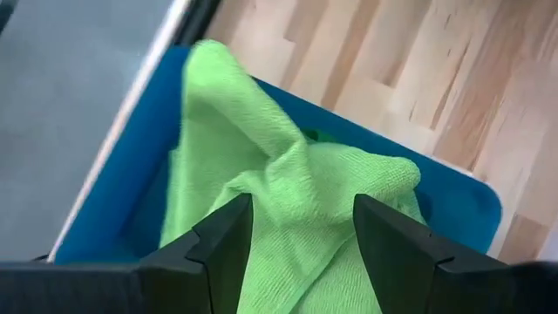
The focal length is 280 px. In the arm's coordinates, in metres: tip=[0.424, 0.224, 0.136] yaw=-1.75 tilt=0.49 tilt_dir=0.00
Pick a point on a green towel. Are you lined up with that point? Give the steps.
Green towel: pixel (288, 200)
Spot straight below the gripper: (307, 206)
Gap right in the image ≈ -0.010 m
Gap up in the image ≈ 0.003 m
Image right, in the arm's axes = (cos(yaw), sin(yaw)) = (cos(-1.75), sin(-1.75)) = (-0.178, -0.984)
Image up, in the arm's axes = (-sin(yaw), cos(yaw)) = (0.984, -0.178)
Move = gap right × image right + gap up × image up = -0.010 × (-0.178, -0.984) + 0.003 × (0.984, -0.178) = (0.005, 0.009) m
Target = tip + move = (0.424, 0.224) + (0.005, 0.009) = (0.429, 0.233) m
Length of the move = √(0.005² + 0.009²) = 0.010 m
Lined up (within 0.02 m)? 0.010 < 0.02, so yes
